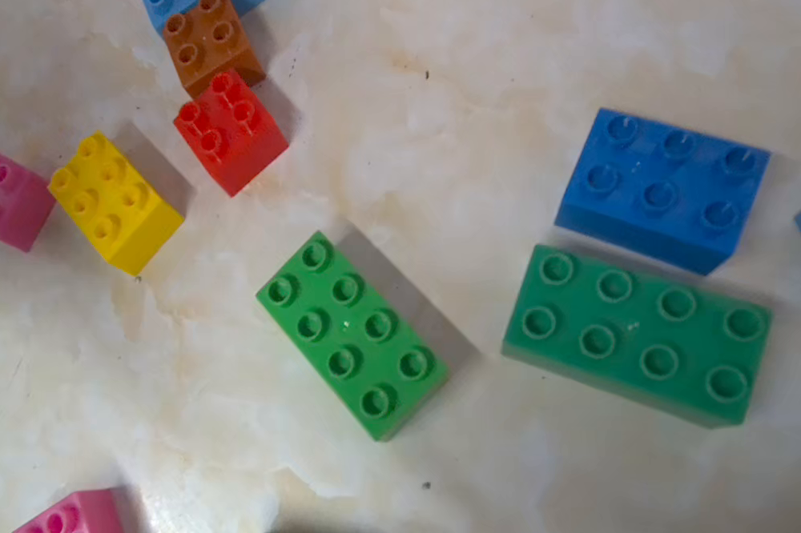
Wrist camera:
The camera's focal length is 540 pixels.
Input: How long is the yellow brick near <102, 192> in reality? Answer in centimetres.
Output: About 5.2 cm.
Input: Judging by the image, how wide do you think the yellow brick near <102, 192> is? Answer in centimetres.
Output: That'd be about 3.2 cm.
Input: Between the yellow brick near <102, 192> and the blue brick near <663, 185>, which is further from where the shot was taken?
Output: It's the yellow brick.
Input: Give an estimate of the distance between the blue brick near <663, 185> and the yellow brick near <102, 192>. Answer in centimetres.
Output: Looks like 20.4 cm.
